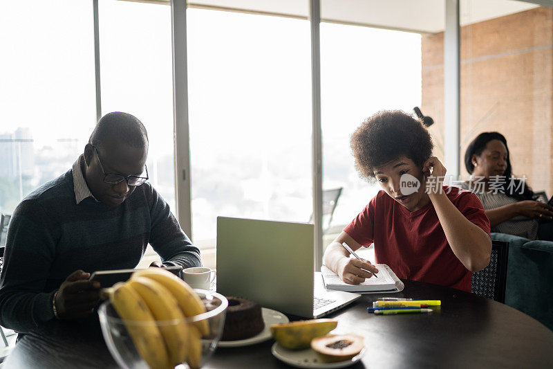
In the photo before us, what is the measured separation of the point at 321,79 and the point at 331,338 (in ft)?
9.80

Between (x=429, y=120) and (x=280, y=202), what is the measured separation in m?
1.73

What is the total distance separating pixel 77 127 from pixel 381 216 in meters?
2.00

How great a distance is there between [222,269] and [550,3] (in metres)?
4.99

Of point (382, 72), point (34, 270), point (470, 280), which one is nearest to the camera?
point (34, 270)

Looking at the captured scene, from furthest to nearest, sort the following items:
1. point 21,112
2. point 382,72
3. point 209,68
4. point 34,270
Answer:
point 382,72
point 209,68
point 21,112
point 34,270

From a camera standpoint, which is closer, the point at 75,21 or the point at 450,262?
the point at 450,262

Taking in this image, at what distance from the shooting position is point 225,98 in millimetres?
3498

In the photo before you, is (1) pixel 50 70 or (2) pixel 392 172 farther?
(1) pixel 50 70

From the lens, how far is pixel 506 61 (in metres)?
4.69

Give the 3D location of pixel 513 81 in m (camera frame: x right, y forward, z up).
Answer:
(2.38, 4.71, 1.03)

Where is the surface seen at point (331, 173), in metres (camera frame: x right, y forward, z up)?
(0.46, 3.93, 0.09)

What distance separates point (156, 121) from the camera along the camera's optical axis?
3.18 m

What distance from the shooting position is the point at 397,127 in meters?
1.91

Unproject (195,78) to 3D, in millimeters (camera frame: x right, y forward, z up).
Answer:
(-573, 3314, 746)

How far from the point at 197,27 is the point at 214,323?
286cm

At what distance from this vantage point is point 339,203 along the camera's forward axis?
13.2ft

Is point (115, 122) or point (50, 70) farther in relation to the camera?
point (50, 70)

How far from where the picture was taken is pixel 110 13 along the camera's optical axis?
300cm

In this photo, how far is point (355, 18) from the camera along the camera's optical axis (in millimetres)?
3998

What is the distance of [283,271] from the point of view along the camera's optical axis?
1.26 m

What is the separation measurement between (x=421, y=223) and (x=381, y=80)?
2462mm

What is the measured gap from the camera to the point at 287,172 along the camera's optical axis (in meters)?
3.84
